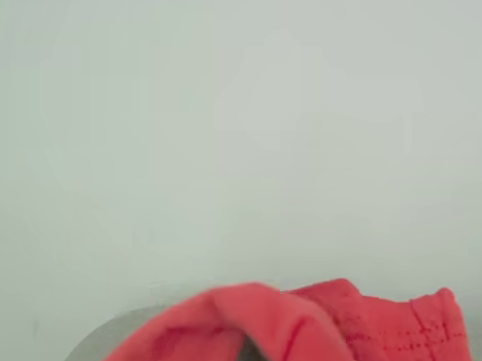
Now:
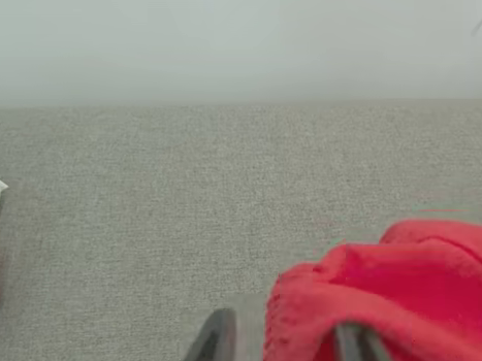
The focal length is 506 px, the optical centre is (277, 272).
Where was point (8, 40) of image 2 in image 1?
[335, 247]
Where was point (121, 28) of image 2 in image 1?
[433, 247]
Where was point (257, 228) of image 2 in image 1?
out of view
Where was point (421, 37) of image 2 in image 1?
out of view
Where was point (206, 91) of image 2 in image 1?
out of view
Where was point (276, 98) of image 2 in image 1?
out of view
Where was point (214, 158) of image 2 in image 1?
out of view
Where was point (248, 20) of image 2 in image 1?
out of view
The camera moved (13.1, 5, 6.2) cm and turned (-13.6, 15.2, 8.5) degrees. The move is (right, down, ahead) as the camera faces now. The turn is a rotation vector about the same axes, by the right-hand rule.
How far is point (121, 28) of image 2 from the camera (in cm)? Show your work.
Match in image 1: (433, 247)
Lens distortion: small
Without the rotation = (433, 247) rotated by (13.6, -15.2, -8.5) degrees = (283, 113)
Parallax in x = 283 - 121 = 162 px
Pixels from centre = 283 - 277 = 6 px
Depth = (focal length * move right - pixels from centre * move ahead) / parallax = (506 * 13.1 - 6 * 6.2) / 162 = (6628.6 - 37.2) / 162 = 6591.4 / 162 = 40.7 cm
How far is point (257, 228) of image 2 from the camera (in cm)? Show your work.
Match in image 1: out of view, so can't triangulate
Estimated depth: about 27.2 cm
